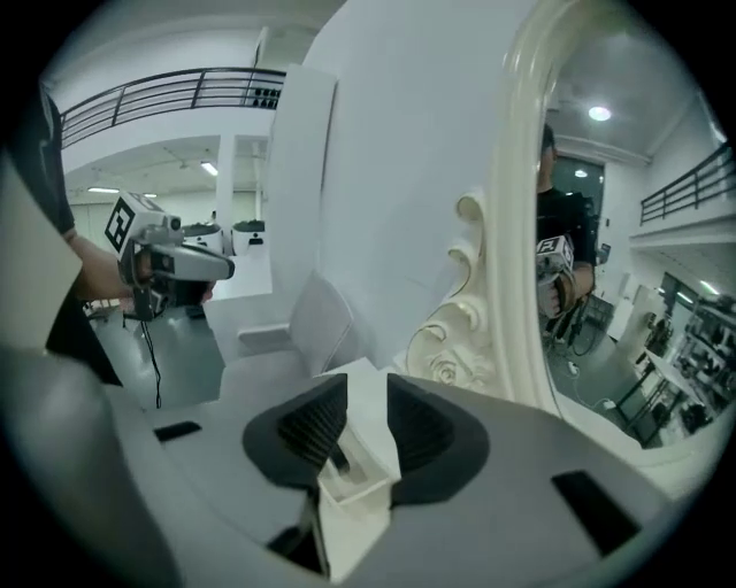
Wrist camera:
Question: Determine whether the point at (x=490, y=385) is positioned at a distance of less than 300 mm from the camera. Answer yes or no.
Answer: Yes

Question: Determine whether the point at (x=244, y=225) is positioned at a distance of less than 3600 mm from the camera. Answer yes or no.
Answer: Yes

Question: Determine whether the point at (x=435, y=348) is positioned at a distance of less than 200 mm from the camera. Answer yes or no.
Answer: No

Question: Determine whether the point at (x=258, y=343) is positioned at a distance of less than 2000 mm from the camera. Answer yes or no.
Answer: Yes

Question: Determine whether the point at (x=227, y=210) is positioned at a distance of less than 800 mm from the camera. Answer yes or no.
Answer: No

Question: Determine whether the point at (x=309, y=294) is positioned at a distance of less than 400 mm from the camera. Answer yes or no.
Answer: No

